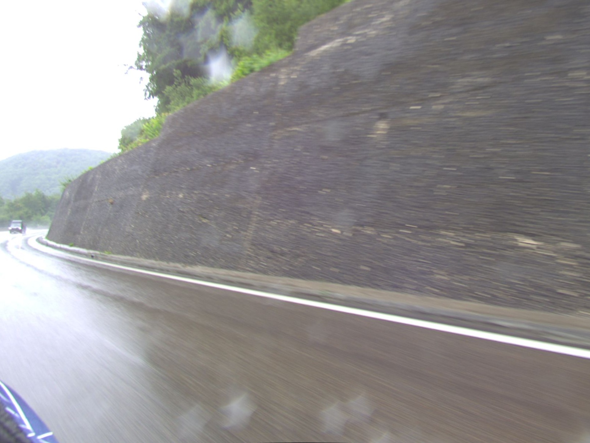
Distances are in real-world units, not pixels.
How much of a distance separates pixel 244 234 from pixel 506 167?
24.5ft

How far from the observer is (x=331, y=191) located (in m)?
9.51

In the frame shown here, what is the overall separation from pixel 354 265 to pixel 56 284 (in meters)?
7.91

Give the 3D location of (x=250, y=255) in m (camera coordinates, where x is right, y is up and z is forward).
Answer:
(-1.33, -1.00, 11.16)

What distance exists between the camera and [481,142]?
712 centimetres

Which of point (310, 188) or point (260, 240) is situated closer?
point (310, 188)

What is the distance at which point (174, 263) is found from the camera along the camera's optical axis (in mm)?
14253

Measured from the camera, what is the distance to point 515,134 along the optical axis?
21.9 ft

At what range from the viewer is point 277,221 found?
10.7 metres

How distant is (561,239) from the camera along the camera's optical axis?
5.76 meters

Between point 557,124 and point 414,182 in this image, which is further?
point 414,182

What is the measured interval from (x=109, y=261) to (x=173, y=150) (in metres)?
5.85

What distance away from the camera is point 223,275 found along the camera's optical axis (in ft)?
38.0

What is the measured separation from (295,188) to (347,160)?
1.86 metres

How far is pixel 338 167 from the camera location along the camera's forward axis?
31.3 ft

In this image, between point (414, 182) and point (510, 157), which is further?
point (414, 182)

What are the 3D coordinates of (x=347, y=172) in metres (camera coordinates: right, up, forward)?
(1.34, 1.20, 9.28)

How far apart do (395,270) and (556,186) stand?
321 centimetres

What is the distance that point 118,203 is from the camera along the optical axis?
21770 mm

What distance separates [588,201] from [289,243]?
21.8 ft

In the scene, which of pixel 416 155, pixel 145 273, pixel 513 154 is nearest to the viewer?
pixel 513 154

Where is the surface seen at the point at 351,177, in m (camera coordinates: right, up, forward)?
(1.42, 1.06, 9.11)

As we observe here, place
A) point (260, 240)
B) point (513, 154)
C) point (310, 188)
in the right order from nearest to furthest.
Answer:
point (513, 154) < point (310, 188) < point (260, 240)
